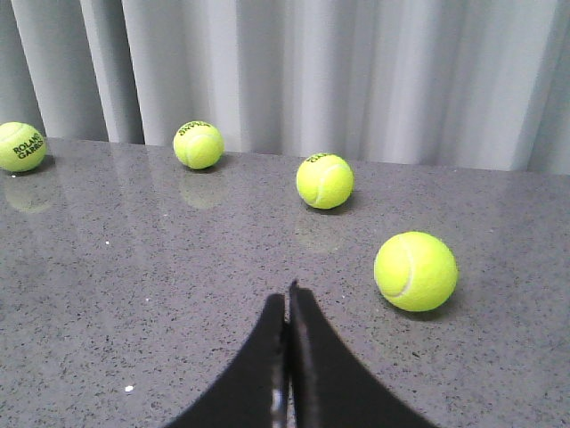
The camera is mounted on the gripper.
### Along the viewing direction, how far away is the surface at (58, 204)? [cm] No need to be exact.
54 cm.

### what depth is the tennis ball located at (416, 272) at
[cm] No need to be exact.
34 cm.

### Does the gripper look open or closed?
It looks closed.

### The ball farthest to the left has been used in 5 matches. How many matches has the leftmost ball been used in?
5 matches

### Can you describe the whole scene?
Several yellow-green tennis balls are spread out on a dark speckled surface. A pale grey pleated curtain or panel runs along the back. The dark tip of what looks like a gripper reaches in from the bottom edge.

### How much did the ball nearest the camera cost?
I can't tell its price from the photo.

